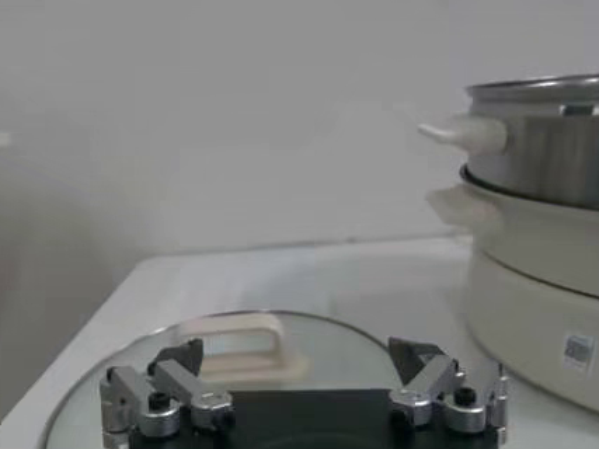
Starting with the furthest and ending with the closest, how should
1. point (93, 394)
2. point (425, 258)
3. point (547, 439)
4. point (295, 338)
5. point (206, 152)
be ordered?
point (206, 152) → point (425, 258) → point (295, 338) → point (93, 394) → point (547, 439)

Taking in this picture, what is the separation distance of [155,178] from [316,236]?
0.258 meters

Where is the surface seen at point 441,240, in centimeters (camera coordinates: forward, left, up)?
(68.8, -20.7, -2.4)

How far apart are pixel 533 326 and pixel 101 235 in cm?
60.5

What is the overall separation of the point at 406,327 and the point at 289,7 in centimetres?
43.6

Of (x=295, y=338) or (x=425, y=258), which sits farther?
(x=425, y=258)

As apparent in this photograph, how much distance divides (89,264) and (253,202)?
0.284 m

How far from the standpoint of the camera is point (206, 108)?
65.2 cm

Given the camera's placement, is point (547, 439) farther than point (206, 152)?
No

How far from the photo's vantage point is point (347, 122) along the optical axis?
663mm

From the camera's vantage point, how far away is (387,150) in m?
0.676

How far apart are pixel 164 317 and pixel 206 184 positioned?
243 mm

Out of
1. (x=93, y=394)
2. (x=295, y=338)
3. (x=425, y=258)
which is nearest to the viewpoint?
(x=93, y=394)

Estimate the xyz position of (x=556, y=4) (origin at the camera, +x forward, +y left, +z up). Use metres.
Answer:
(0.625, -0.334, 0.286)

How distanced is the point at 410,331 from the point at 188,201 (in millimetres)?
392

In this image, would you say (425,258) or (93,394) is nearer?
(93,394)

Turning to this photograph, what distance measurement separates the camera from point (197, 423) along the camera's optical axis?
150 millimetres

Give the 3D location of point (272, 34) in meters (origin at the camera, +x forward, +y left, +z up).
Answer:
(0.627, 0.037, 0.256)

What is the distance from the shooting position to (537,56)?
0.643m

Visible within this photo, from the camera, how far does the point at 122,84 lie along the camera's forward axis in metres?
0.640

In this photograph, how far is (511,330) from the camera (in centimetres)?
35.4

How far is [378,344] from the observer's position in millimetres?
418

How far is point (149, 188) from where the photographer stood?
684 millimetres
